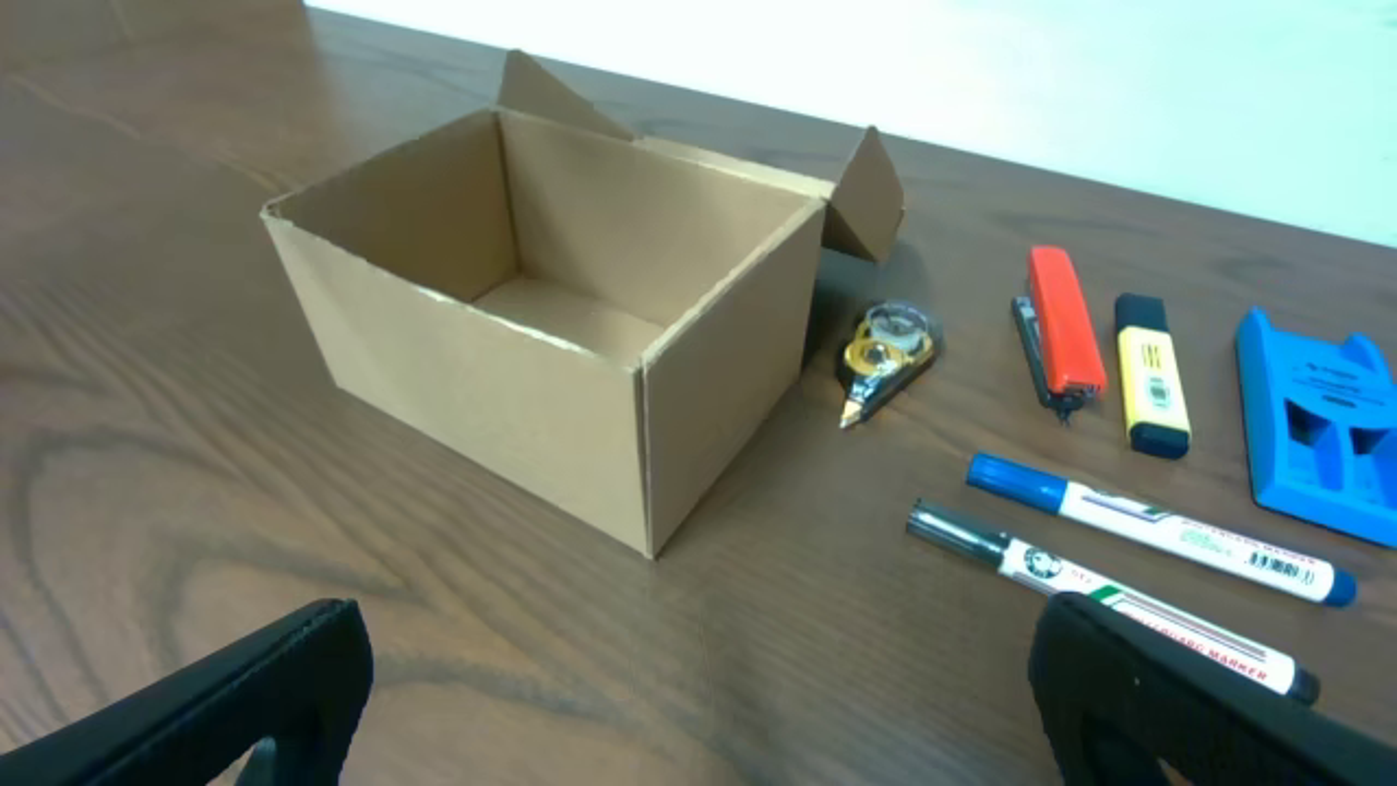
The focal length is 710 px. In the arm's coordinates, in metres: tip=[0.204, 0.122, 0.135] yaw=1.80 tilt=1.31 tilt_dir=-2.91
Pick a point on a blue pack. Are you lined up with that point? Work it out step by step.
Blue pack: at (1317, 385)
Where the gripper would land if it went straight down: below the image
Offset right in the image ≈ 0.284 m
Offset up in the image ≈ 0.201 m
Image right, in the arm's axes = (cos(yaw), sin(yaw)) = (cos(1.80), sin(1.80)) = (-0.227, 0.974)
Image up, in the arm's axes = (-sin(yaw), cos(yaw)) = (-0.974, -0.227)
Move = offset right × image right + offset up × image up = 0.284 × (-0.227, 0.974) + 0.201 × (-0.974, -0.227) = (-0.260, 0.231) m
New position = tip + move = (0.204, 0.122) + (-0.260, 0.231) = (-0.056, 0.353) m
Length of the move = √((-0.260)² + 0.231²) = 0.348 m
Lined up (within 0.02 m)? 0.348 ≥ 0.02, so no
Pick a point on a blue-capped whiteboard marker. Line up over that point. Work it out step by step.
Blue-capped whiteboard marker: at (1297, 575)
Where the gripper would land if it went straight down: below the image
Offset right in the image ≈ 0.226 m
Offset up in the image ≈ 0.110 m
Image right, in the arm's axes = (cos(yaw), sin(yaw)) = (cos(1.80), sin(1.80)) = (-0.227, 0.974)
Image up, in the arm's axes = (-sin(yaw), cos(yaw)) = (-0.974, -0.227)
Move = offset right × image right + offset up × image up = 0.226 × (-0.227, 0.974) + 0.110 × (-0.974, -0.227) = (-0.158, 0.195) m
New position = tip + move = (0.204, 0.122) + (-0.158, 0.195) = (0.046, 0.317) m
Length of the move = √((-0.158)² + 0.195²) = 0.251 m
Lined up to begin with (within 0.02 m)? 0.251 ≥ 0.02, so no
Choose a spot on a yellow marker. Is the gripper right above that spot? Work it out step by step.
Yellow marker: at (1151, 389)
Where the gripper would land if it went straight down: below the image
Offset right in the image ≈ 0.218 m
Offset up in the image ≈ 0.211 m
Image right, in the arm's axes = (cos(yaw), sin(yaw)) = (cos(1.80), sin(1.80)) = (-0.227, 0.974)
Image up, in the arm's axes = (-sin(yaw), cos(yaw)) = (-0.974, -0.227)
Move = offset right × image right + offset up × image up = 0.218 × (-0.227, 0.974) + 0.211 × (-0.974, -0.227) = (-0.255, 0.164) m
New position = tip + move = (0.204, 0.122) + (-0.255, 0.164) = (-0.051, 0.286) m
Length of the move = √((-0.255)² + 0.164²) = 0.303 m
Lined up (within 0.02 m)? 0.303 ≥ 0.02, so no
